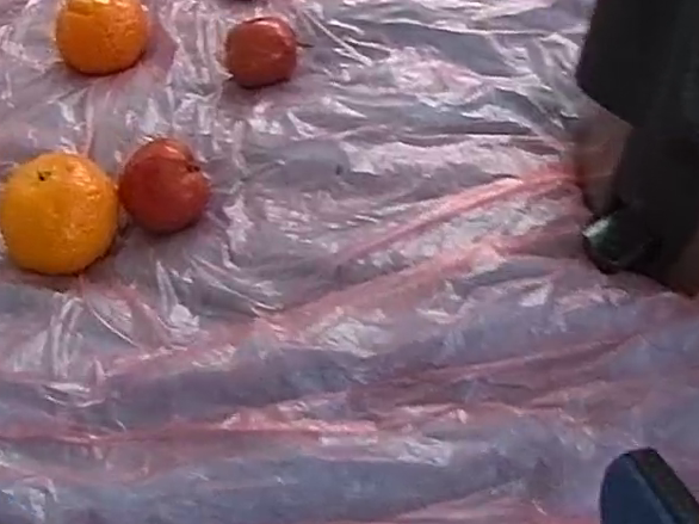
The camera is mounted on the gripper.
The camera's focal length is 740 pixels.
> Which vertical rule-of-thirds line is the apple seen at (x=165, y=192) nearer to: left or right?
Left.
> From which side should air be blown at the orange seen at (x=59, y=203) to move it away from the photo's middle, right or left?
Right.
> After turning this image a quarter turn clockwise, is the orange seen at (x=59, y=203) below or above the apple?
Above.
